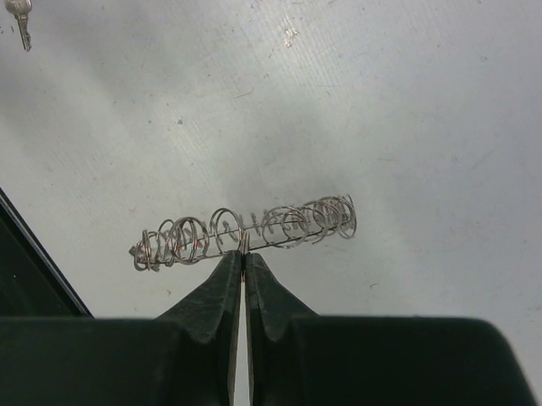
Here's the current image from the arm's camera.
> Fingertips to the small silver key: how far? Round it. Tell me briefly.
36 cm from the fingertips.
